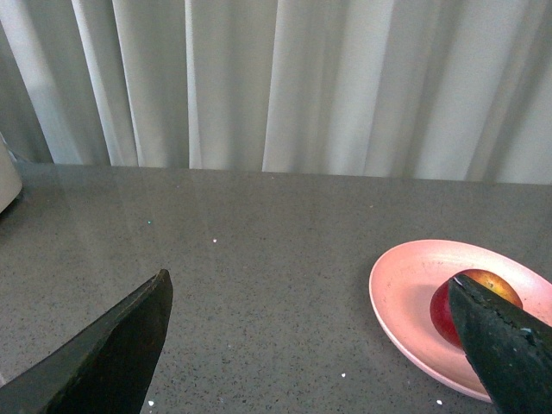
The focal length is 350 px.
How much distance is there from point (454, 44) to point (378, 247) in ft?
1.257

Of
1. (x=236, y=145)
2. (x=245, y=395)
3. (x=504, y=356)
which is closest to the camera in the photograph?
(x=504, y=356)

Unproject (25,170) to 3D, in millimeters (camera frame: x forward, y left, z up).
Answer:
(740, 543, 90)

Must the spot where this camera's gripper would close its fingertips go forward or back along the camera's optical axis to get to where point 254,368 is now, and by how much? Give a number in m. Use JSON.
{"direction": "forward", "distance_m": 0.241}

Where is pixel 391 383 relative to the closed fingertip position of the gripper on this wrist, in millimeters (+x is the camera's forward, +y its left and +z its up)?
(230, -104, -145)

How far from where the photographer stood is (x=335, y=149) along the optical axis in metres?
0.705

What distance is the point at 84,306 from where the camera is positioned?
41.1 cm

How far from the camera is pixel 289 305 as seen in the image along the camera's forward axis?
0.413 metres

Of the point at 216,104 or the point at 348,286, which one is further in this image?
the point at 216,104

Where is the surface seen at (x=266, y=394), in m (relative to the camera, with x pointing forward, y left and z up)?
(0.320, 0.009, -0.171)

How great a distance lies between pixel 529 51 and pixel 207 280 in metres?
0.658

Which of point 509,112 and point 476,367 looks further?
point 509,112

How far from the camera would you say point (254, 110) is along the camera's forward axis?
2.225ft

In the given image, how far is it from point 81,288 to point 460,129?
692mm

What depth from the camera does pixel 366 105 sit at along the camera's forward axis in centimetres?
63.5

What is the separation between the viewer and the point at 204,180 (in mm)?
704

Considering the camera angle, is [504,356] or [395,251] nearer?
[504,356]

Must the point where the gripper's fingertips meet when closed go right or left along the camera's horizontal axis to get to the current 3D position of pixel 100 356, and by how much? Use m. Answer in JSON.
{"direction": "left", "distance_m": 0.043}

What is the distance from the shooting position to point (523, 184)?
697 millimetres

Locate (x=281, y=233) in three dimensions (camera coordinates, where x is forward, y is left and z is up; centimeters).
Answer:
(54.2, -1.0, -3.4)

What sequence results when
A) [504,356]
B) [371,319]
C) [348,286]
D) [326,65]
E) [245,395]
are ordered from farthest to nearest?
[326,65]
[348,286]
[371,319]
[245,395]
[504,356]

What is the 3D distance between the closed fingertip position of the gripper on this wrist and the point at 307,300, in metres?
0.331

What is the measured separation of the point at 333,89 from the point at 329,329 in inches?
17.73

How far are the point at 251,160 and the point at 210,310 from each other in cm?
40.1

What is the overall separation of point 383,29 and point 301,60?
143 mm

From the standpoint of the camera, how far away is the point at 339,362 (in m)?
0.349

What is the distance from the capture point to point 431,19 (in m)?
0.569
